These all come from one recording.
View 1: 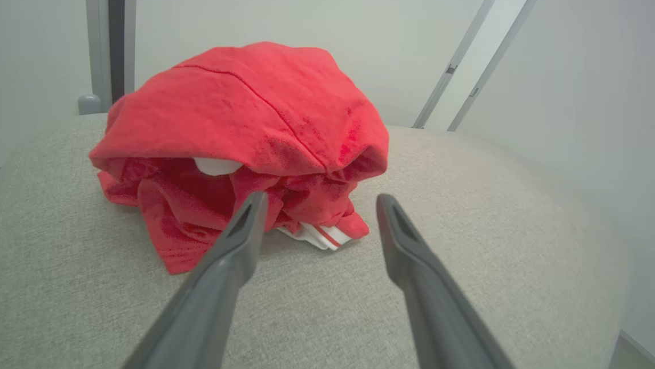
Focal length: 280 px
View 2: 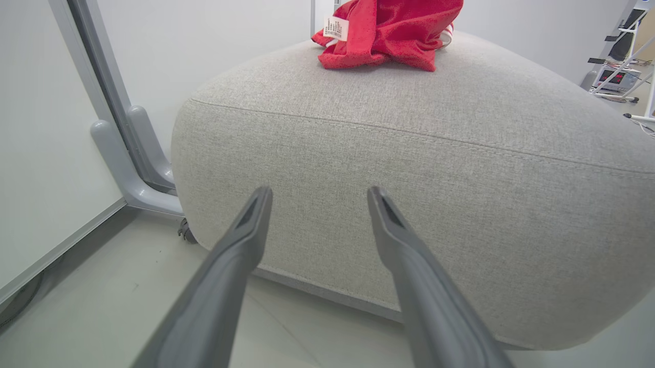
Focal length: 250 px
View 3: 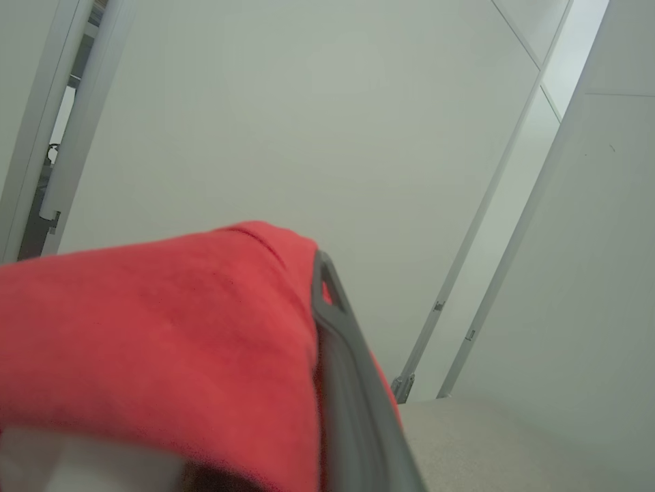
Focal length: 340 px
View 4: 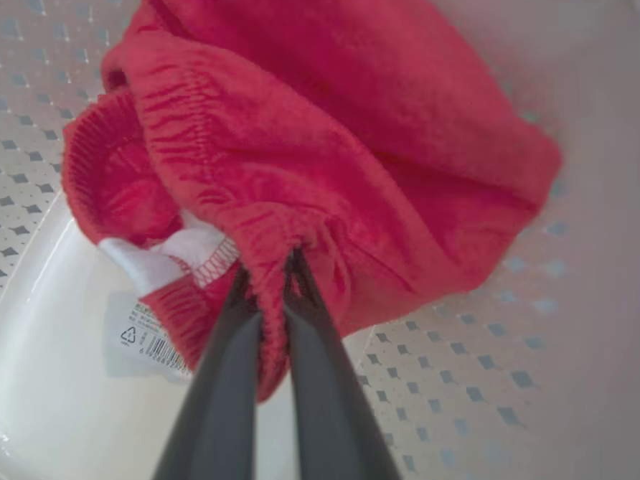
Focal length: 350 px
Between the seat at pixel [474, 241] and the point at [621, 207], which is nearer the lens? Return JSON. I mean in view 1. {"result": "seat at pixel [474, 241]"}
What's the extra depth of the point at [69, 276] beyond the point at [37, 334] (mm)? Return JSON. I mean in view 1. {"result_mm": 25}
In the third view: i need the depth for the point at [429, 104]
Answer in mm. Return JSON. {"result_mm": 818}
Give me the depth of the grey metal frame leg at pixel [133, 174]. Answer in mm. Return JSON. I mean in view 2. {"result_mm": 517}
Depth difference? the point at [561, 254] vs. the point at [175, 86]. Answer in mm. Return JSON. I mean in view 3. {"result_mm": 400}
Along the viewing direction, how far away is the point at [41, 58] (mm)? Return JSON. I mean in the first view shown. {"result_mm": 454}
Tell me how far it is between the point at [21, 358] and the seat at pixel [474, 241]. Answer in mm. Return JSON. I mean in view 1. {"result_mm": 380}
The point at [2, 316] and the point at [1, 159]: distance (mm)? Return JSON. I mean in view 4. {"result_mm": 90}
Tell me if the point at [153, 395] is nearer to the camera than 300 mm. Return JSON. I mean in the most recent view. {"result": true}
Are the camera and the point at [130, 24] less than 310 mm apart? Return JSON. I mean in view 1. {"result": false}
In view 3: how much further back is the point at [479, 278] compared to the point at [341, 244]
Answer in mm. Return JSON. {"result_mm": 341}
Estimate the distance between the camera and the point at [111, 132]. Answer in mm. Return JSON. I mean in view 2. {"result_mm": 457}
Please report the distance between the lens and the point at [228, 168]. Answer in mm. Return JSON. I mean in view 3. {"result_mm": 561}
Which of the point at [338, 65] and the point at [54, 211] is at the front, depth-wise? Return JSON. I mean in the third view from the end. {"result": "point at [338, 65]"}
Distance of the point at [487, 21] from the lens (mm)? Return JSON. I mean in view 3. {"result_mm": 848}
